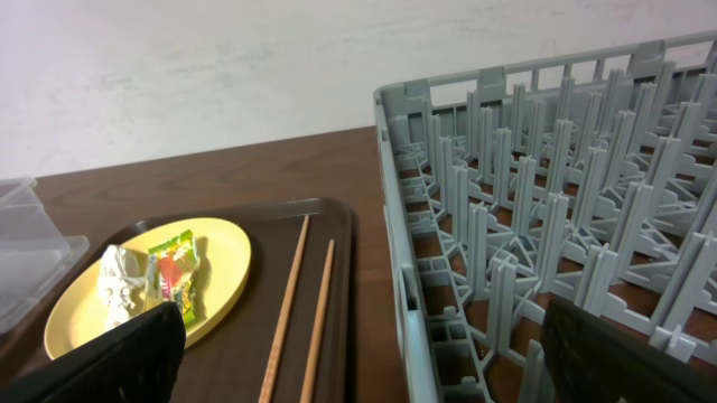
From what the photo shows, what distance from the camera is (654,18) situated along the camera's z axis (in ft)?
1.691

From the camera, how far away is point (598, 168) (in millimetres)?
298

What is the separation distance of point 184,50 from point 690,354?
25.56 inches

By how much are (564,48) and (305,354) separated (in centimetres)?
55.5

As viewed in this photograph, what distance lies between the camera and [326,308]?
0.302m

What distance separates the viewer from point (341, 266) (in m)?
0.339

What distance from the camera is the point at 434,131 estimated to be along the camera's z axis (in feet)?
1.373

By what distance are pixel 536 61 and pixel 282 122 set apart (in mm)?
381

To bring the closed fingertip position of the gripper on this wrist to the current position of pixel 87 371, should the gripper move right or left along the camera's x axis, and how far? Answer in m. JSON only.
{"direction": "left", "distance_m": 0.047}

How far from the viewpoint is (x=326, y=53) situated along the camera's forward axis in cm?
54.6

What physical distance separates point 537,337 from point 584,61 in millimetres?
357

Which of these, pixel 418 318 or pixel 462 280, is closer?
pixel 418 318

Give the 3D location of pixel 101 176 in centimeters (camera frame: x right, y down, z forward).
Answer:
(-44.2, -4.1, 62.8)

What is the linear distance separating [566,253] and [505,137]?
11.9 centimetres

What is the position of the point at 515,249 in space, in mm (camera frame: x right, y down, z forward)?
(138, 43, 312)

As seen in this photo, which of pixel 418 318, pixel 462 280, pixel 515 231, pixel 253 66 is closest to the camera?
pixel 418 318

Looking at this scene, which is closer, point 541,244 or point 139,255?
point 541,244

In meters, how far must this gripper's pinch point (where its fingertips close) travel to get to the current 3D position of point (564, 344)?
0.051

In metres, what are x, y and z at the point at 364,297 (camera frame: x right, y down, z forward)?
(0.008, 0.083, 0.310)

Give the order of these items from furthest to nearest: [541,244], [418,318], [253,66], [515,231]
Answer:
[253,66] > [515,231] > [541,244] > [418,318]

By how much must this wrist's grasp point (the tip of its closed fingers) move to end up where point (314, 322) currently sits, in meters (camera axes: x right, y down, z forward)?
(-0.033, 0.065, 0.198)

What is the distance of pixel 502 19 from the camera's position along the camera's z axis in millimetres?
518

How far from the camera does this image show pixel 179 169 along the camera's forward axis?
596 millimetres

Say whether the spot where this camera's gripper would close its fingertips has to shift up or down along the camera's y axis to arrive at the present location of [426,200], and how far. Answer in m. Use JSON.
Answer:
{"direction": "up", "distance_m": 0.033}

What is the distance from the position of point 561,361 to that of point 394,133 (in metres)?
0.404

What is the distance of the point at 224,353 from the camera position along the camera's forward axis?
28.5 cm
